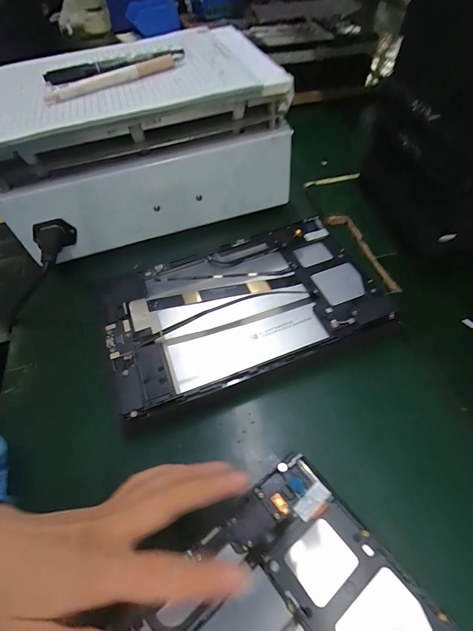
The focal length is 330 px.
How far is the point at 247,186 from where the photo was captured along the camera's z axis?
14.65 inches

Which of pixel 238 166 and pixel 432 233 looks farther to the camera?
pixel 238 166

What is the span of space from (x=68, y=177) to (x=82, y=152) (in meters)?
0.03

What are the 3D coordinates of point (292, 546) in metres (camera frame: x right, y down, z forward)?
(0.032, 0.132, 0.191)

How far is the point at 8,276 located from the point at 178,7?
1.05 metres

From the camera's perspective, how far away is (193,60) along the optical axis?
354mm

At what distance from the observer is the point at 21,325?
35.7 cm

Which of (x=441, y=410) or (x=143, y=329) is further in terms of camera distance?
(x=143, y=329)

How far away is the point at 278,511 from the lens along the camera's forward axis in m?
0.20

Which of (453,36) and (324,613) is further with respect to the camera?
(453,36)

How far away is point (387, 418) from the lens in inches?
10.02

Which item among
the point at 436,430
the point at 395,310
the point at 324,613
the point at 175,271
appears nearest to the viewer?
the point at 324,613

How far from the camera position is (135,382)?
263 millimetres

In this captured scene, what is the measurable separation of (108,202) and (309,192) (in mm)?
244

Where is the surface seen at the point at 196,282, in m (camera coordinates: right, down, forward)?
(-0.039, -0.032, 0.324)

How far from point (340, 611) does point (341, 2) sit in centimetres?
152.5

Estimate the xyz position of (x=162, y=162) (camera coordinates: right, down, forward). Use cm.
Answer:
(-7.3, -15.1, 33.2)

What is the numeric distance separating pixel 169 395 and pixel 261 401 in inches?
2.84

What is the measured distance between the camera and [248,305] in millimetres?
307

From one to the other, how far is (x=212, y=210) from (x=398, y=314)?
22.9cm

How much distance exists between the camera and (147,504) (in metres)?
0.19

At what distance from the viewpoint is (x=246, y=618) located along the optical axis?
0.17m

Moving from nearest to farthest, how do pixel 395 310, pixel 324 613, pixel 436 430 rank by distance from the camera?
pixel 324 613 → pixel 436 430 → pixel 395 310
